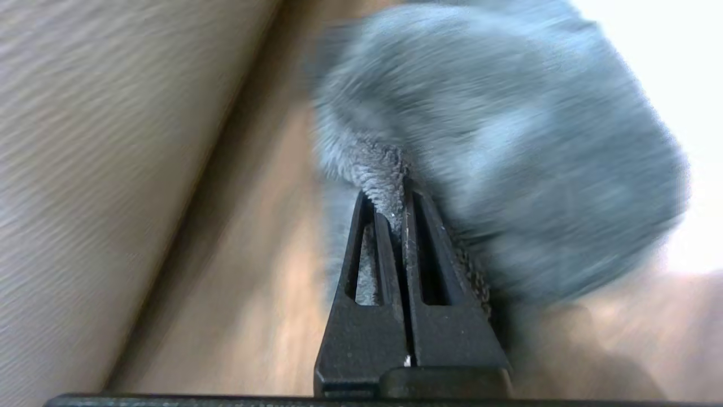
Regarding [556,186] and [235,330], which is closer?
[556,186]

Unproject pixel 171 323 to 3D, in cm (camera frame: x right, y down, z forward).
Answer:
(-11.8, 7.1, 22.6)

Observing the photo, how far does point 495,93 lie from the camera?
0.141m

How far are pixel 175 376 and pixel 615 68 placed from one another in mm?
269

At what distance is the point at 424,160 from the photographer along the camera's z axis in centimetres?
15.6

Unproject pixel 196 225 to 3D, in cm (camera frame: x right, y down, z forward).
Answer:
(-10.2, 1.0, 22.4)

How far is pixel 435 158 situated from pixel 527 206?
0.041 metres

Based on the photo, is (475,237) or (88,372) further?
(88,372)

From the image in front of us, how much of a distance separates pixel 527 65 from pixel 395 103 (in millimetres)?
52

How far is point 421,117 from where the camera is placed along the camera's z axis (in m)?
0.154

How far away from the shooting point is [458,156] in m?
0.149

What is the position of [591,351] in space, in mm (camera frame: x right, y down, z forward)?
(82, 51, 131)

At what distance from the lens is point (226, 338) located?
20.6 cm

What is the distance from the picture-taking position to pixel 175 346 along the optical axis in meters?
0.224

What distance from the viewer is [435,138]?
0.154 metres

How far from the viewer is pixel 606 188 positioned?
12.3 centimetres

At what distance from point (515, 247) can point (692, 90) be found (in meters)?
0.070

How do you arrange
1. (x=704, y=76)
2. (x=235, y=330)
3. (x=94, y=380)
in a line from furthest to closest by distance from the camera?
(x=94, y=380) → (x=235, y=330) → (x=704, y=76)

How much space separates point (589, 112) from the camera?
0.124 m

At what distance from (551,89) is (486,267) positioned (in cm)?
6.9

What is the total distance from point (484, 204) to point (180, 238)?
183mm

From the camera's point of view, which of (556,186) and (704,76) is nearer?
(704,76)

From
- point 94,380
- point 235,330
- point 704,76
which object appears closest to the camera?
point 704,76
